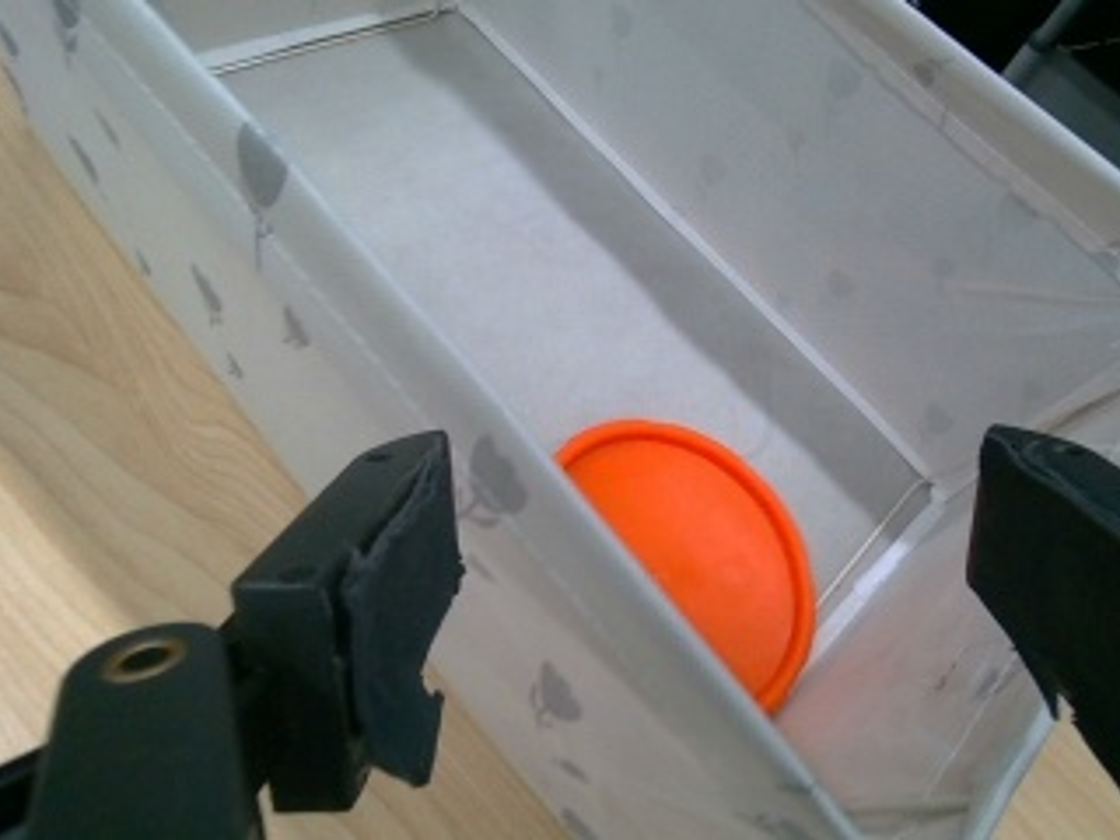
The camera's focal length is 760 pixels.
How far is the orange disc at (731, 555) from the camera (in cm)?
35.7
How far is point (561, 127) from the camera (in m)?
0.486
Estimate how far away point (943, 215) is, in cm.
36.2
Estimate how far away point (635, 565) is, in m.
0.153
